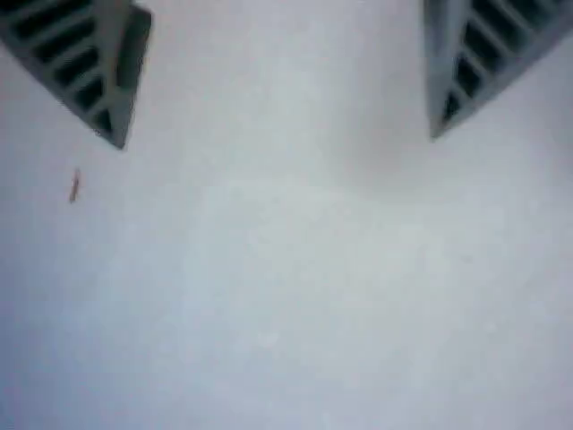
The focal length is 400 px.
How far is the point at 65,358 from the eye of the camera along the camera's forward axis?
0.141m

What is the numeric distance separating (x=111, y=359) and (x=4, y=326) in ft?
0.128

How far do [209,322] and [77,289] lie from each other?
1.95 inches

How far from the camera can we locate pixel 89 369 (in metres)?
0.141

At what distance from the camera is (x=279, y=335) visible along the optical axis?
0.153 m

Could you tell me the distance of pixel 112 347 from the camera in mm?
144

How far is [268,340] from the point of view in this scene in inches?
5.99

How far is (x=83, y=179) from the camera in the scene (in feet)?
0.538

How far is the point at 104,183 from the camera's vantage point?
16.4cm

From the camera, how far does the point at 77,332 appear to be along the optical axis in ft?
0.474

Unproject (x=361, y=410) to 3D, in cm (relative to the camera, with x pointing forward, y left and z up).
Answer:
(14.7, -2.7, -7.1)

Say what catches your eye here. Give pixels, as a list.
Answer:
- white paper [286, 296]

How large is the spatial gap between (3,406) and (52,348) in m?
0.023

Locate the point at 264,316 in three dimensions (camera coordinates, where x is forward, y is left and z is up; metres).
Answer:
(0.155, 0.008, -0.039)
